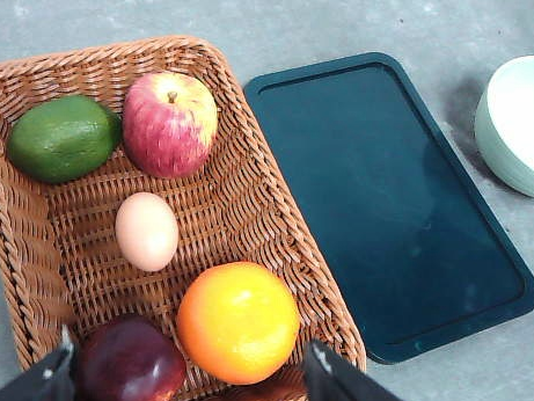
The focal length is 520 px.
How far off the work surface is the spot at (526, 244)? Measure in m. 0.000
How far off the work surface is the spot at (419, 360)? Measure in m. 0.000
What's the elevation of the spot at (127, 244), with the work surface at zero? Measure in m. 0.042
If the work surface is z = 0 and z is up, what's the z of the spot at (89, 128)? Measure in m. 0.060
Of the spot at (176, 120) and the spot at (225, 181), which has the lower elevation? spot at (225, 181)
